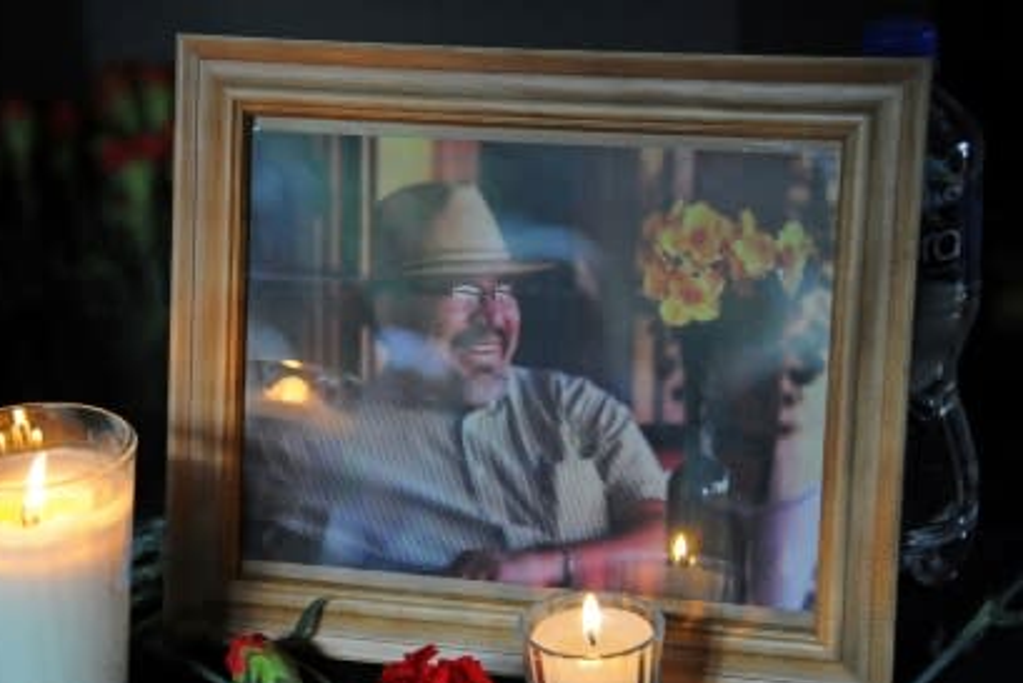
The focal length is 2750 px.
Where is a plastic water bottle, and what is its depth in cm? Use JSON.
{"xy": [939, 323], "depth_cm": 108.3}
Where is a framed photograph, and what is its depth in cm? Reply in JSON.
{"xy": [549, 351], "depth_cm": 103.3}
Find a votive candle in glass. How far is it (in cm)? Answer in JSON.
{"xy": [591, 679], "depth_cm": 97.5}
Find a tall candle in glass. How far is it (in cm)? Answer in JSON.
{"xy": [41, 579], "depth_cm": 96.7}
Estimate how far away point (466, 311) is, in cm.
103.6
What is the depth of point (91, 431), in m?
1.024
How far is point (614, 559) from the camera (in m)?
1.041
